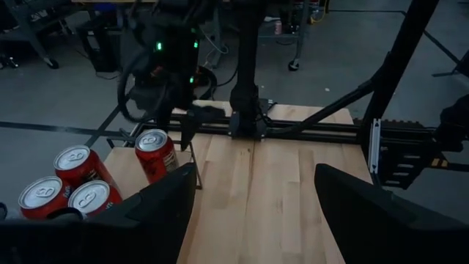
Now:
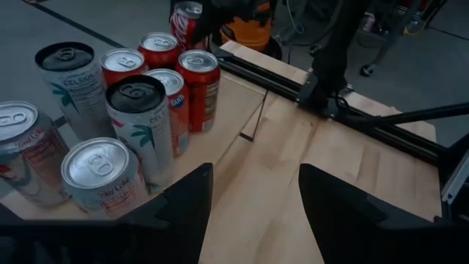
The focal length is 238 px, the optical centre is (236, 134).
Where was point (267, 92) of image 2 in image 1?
[201, 135]
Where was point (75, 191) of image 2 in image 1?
out of view
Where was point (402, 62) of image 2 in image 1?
[320, 47]
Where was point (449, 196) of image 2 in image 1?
[373, 166]
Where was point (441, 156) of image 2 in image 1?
[359, 133]
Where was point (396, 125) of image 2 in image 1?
[319, 122]
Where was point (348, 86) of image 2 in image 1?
[269, 101]
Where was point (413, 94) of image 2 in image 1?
[339, 72]
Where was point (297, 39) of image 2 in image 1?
[224, 60]
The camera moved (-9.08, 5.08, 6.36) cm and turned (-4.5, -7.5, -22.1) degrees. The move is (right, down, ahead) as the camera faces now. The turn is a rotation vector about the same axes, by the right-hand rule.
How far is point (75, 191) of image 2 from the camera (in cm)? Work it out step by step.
Match in image 1: out of view, so can't triangulate
Depth ≈ 19.2 cm
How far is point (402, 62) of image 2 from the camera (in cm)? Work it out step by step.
Match in image 1: (320, 47)
Lens distortion: small
With the camera's turn undone = (320, 47) rotated by (4.5, 7.5, 22.1) degrees = (393, 67)
Parallax in x = 393 - 402 = -9 px, too small to triangulate
Depth ≈ 283.8 cm
